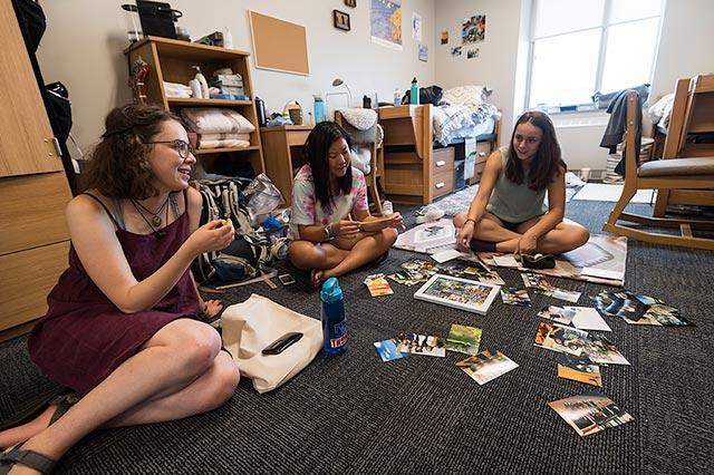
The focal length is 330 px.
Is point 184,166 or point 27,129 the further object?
point 27,129

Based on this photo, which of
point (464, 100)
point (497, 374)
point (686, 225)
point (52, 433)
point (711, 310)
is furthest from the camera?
point (464, 100)

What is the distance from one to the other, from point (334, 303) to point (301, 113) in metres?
2.19

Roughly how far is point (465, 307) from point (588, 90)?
450 centimetres

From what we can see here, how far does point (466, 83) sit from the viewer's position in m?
4.64

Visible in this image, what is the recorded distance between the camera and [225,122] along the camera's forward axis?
2031mm

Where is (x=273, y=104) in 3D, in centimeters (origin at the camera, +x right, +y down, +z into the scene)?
(-68, -110, 275)

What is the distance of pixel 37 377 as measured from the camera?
1082 millimetres

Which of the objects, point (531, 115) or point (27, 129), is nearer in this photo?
point (27, 129)

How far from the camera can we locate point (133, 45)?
184 centimetres

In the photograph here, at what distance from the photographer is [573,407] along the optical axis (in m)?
0.82

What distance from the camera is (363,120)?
2625 millimetres

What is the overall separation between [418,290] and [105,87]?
2055 mm

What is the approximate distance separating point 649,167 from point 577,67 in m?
3.29

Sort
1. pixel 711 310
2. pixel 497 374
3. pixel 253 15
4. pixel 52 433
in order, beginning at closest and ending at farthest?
pixel 52 433, pixel 497 374, pixel 711 310, pixel 253 15

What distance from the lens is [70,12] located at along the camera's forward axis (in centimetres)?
173

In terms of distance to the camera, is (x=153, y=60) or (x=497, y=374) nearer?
(x=497, y=374)

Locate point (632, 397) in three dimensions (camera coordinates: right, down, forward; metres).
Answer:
(0.69, 0.40, 0.84)

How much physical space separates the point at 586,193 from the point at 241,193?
10.9ft

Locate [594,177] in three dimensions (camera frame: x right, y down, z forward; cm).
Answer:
(302, -76, 425)

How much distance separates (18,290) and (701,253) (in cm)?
308

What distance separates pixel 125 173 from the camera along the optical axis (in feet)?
2.74

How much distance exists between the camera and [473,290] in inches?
54.6
